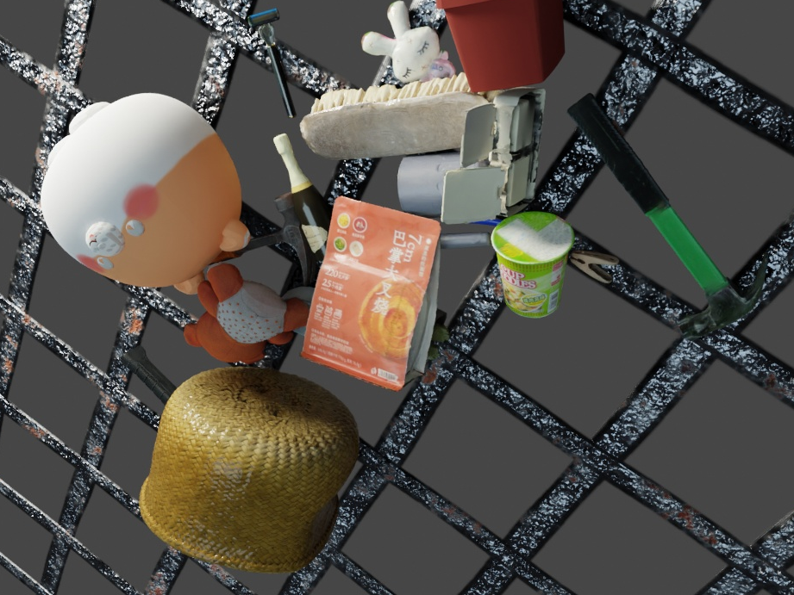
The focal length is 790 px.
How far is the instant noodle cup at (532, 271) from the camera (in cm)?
98.5
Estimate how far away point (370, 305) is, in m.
0.991
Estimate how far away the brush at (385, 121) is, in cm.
99.9
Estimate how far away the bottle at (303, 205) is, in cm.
112.1
